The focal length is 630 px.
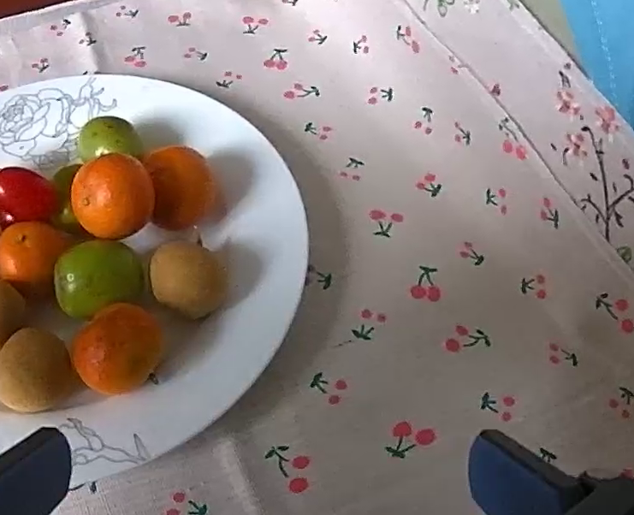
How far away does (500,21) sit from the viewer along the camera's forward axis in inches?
9.04

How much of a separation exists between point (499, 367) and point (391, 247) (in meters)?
0.07

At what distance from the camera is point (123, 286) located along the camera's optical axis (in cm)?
21.5

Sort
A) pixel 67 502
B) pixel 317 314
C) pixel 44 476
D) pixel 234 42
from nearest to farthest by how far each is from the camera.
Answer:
pixel 44 476
pixel 67 502
pixel 317 314
pixel 234 42

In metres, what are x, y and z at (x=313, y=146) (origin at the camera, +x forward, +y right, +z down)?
(0.302, -0.001, -0.053)

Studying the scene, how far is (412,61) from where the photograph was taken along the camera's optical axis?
295mm

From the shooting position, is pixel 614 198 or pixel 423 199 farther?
pixel 423 199

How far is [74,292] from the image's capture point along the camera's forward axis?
0.21 metres

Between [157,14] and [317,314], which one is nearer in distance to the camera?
[317,314]

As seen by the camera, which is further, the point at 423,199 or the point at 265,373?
the point at 423,199

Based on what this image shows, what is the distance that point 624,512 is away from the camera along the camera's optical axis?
0.07m

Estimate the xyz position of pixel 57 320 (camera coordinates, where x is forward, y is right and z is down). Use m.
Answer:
(0.221, -0.095, 0.023)

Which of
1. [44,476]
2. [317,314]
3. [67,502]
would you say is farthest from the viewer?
[317,314]

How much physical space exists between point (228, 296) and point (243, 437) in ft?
0.18

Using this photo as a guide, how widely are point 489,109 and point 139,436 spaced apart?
18.8 centimetres

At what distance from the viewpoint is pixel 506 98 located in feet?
0.81

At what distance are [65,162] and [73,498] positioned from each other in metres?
0.15

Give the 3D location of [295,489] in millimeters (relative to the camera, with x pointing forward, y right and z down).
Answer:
(202, -6, 77)

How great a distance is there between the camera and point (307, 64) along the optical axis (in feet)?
1.11

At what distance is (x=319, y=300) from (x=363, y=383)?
39mm

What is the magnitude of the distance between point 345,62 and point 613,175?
0.571 feet

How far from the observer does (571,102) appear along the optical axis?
212 mm

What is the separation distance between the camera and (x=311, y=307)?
0.25 m
